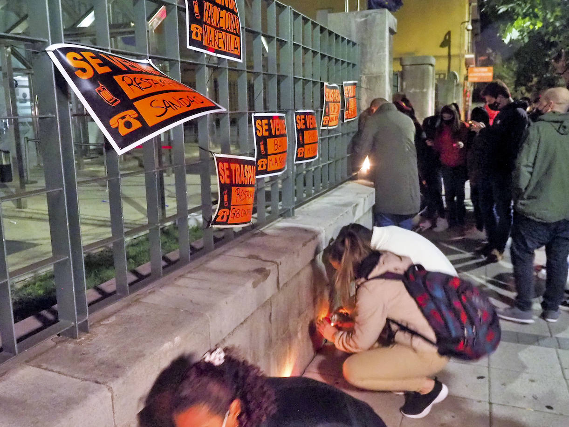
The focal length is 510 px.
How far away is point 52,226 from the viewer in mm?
2107

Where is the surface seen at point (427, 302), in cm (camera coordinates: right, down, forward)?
(84, 52, 298)

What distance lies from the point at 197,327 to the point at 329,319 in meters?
1.55

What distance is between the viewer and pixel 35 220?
780 cm

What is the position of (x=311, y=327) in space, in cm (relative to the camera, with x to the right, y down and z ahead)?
(20, 86, 388)

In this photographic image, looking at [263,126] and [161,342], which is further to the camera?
[263,126]

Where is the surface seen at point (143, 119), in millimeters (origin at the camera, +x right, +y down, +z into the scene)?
(-579, -387, 2114)

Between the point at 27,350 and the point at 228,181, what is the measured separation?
4.81 feet

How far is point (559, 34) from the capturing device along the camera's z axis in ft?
58.9

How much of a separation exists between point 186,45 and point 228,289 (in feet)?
4.45

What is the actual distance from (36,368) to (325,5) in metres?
18.2

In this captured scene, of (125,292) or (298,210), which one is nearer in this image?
(125,292)

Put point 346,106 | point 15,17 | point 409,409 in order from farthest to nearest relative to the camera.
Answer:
point 15,17
point 346,106
point 409,409

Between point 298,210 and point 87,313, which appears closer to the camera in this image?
point 87,313

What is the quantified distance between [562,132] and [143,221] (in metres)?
5.69

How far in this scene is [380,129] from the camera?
16.1ft

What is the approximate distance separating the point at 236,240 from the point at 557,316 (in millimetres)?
2905

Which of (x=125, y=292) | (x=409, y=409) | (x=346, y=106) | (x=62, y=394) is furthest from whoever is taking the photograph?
(x=346, y=106)

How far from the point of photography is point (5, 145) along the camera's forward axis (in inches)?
457

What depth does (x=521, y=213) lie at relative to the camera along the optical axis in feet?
13.9

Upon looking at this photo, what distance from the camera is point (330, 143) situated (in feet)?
18.0

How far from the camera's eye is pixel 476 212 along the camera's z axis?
23.8 ft

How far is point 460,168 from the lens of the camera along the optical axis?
7273 millimetres
